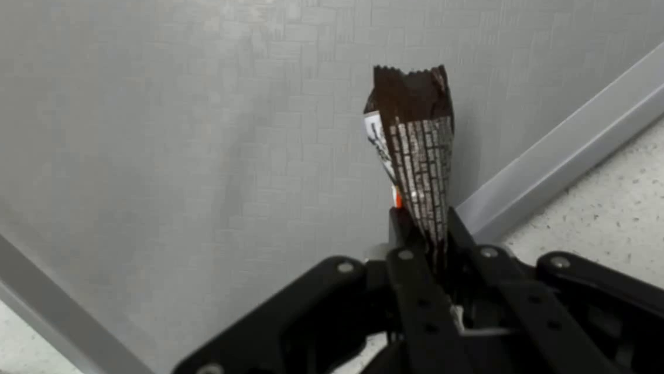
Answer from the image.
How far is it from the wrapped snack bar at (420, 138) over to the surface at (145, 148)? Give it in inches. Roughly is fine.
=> roughly 6 inches
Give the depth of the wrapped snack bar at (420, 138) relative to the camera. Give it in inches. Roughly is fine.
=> roughly 6 inches
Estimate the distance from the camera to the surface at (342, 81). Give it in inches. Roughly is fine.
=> roughly 8 inches
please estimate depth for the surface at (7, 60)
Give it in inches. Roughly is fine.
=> roughly 9 inches
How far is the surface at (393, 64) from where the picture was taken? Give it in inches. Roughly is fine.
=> roughly 8 inches
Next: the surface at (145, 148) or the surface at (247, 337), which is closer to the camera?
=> the surface at (247, 337)
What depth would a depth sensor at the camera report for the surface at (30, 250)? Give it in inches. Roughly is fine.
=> roughly 10 inches
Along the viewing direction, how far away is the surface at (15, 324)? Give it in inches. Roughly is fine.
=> roughly 11 inches
